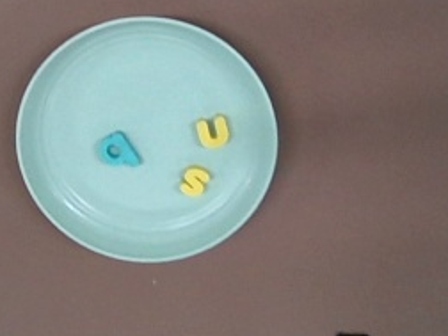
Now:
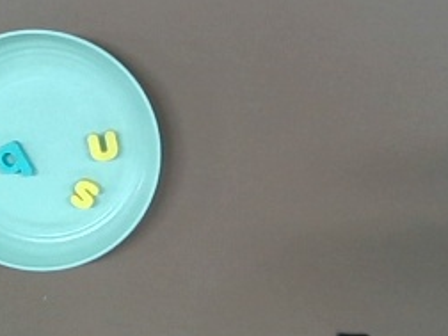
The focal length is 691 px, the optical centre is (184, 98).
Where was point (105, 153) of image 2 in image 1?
[215, 139]
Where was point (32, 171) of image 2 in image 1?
[138, 161]
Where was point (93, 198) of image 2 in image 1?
[203, 184]
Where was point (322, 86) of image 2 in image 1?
[446, 58]
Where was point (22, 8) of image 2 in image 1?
out of view
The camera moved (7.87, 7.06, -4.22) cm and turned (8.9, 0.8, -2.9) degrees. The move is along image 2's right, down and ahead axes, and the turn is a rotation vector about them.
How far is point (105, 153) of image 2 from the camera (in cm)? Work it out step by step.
Match in image 1: (215, 139)
Lens distortion: small
Without the rotation = (215, 139) rotated by (-8.9, -0.8, 2.9) degrees = (201, 250)
Shift in y = 250 - 153 = 97 px
Pixels from centre = 250 - 98 = 152 px
Depth = (focal length · move down - pixels from centre · move ahead) / shift = (691 · 7.06 - 152 · (-4.22)) / 97 = (4878.46 - (-641.44)) / 97 = 5519.9 / 97 = 56.9 cm
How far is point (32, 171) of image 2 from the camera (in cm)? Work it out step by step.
Match in image 1: (138, 161)
Lens distortion: small
Without the rotation = (138, 161) rotated by (-8.9, -0.8, 2.9) degrees = (121, 269)
Shift in y = 269 - 171 = 98 px
Pixels from centre = 269 - 98 = 171 px
Depth = (focal length · move down - pixels from centre · move ahead) / shift = (691 · 7.06 - 171 · (-4.22)) / 98 = (4878.46 - (-721.62)) / 98 = 5600.08 / 98 = 57.1 cm
